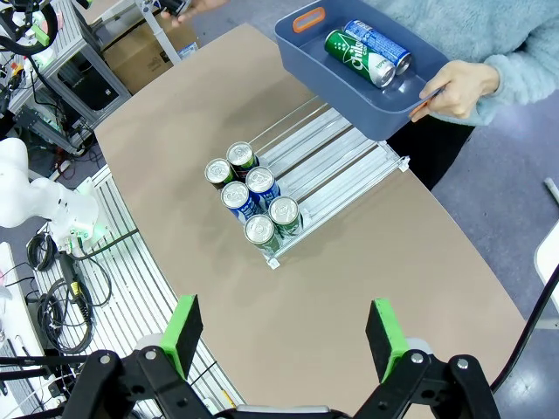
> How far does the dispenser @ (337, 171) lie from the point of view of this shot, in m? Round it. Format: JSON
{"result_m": 0.69}
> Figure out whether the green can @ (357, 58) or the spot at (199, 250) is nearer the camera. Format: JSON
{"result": "green can @ (357, 58)"}
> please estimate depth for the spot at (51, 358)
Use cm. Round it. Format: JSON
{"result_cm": 58}
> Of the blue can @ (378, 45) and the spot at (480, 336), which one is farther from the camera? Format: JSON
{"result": "spot at (480, 336)"}
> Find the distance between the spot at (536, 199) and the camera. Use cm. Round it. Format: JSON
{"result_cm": 144}
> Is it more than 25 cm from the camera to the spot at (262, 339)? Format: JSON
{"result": true}
